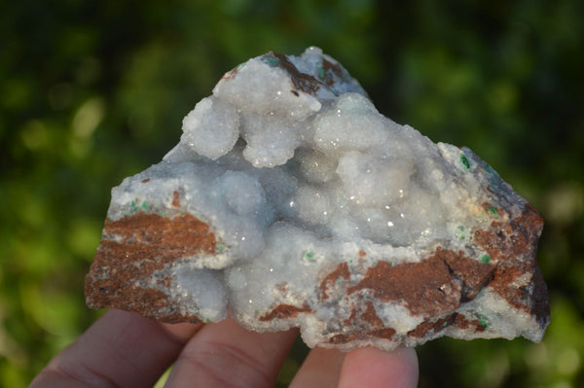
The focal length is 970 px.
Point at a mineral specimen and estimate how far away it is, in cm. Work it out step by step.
Pixel: (319, 222)
Edges: (113, 191), (533, 253)
Span in pixels = sqrt((533 - 113)**2 + (253 - 191)**2) = 425 px
Actual span ~ 9.8 cm
Distance = focal length * actual span / span in pixels = 970 * 9.8 / 425 = 22.4 cm
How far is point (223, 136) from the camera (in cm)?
22.3
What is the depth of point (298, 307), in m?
0.222
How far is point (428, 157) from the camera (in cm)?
22.7
